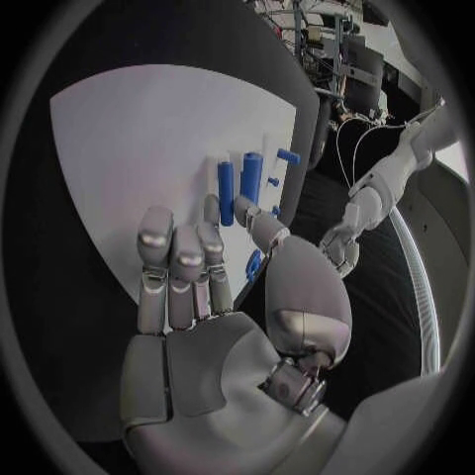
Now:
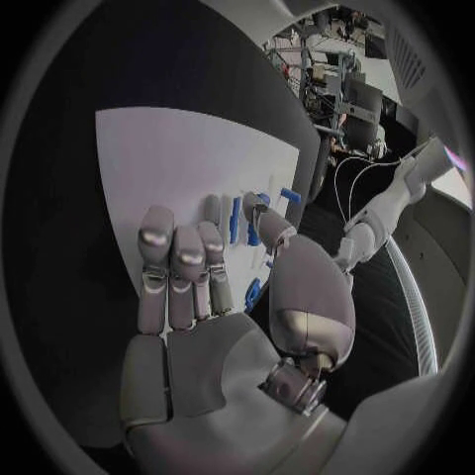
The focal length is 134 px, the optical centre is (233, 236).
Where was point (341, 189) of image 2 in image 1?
[344, 152]
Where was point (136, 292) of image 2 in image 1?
[118, 279]
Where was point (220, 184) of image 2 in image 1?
[200, 144]
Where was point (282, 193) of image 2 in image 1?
[279, 155]
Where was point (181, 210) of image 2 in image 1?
[155, 179]
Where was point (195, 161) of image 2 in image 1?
[165, 121]
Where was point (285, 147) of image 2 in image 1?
[281, 105]
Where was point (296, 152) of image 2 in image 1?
[293, 111]
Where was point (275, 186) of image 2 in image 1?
[271, 147]
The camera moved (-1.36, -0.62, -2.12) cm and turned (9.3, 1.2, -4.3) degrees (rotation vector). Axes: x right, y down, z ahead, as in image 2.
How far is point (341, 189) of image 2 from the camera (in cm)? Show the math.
Same point in image 1: (344, 152)
Lens distortion: too large to triangulate
Estimated depth ≈ 226.2 cm
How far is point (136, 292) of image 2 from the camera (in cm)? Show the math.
Same point in image 1: (118, 279)
Lens distortion: too large to triangulate
Estimated depth ≈ 10.4 cm
